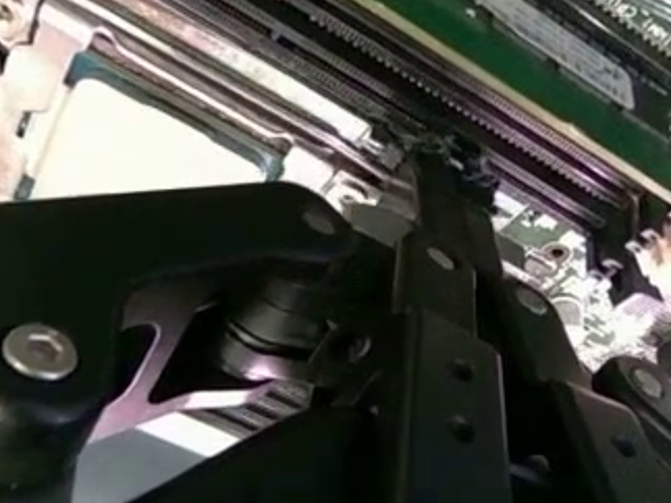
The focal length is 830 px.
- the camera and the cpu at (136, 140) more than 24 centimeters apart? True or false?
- False
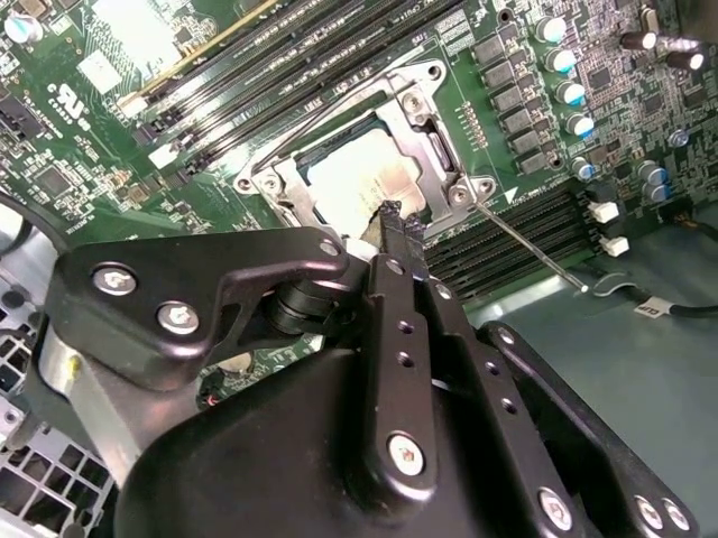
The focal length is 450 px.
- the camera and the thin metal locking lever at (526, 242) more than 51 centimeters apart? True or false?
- False
